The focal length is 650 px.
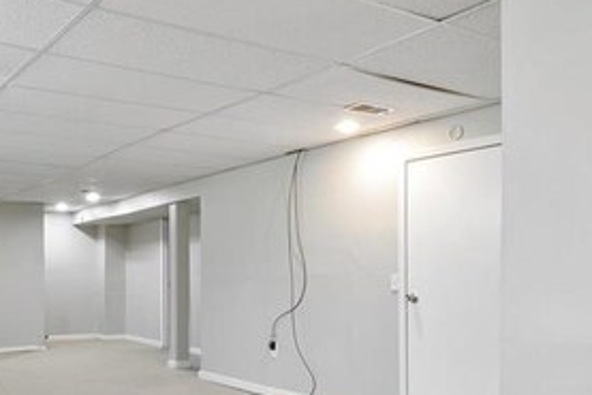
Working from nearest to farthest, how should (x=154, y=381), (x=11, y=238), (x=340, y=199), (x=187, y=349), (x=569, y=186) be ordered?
(x=569, y=186) < (x=340, y=199) < (x=154, y=381) < (x=187, y=349) < (x=11, y=238)

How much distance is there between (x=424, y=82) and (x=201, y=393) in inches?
146

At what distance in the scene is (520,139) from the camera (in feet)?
7.32

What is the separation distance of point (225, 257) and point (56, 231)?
18.5 ft

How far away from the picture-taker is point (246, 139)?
17.4ft

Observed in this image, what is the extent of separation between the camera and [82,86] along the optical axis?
381 centimetres

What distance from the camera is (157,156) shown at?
5994mm

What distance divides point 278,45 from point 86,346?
26.3ft

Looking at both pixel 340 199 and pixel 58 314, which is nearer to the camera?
pixel 340 199

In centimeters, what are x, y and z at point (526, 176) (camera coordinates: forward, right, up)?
(219, 75, 6)

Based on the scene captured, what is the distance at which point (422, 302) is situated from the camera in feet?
15.2

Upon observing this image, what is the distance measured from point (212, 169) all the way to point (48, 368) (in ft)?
10.9

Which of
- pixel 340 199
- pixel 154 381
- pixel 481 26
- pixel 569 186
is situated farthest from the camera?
pixel 154 381

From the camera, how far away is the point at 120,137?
5.18 meters

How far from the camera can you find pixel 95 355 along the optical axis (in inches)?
348

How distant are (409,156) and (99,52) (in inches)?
94.6

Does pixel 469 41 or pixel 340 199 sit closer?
pixel 469 41

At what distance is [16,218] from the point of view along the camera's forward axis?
31.9 ft

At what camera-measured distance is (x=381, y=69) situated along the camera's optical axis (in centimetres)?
359

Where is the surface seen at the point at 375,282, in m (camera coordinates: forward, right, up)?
(5.04, 0.61, -0.68)

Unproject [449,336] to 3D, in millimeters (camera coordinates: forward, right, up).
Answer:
(4412, 1053, -961)

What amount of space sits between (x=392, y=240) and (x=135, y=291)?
285 inches
